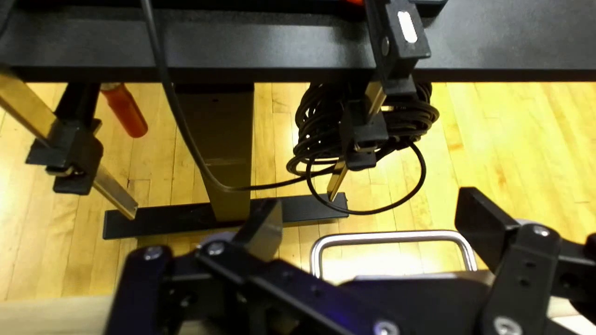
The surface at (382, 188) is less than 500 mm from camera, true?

Nope

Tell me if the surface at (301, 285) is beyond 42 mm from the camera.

Yep

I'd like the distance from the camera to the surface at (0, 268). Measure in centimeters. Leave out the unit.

81.6

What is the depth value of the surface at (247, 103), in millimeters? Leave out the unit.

368

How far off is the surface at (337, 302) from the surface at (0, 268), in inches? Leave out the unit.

41.8

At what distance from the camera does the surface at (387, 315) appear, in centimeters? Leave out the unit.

7.2

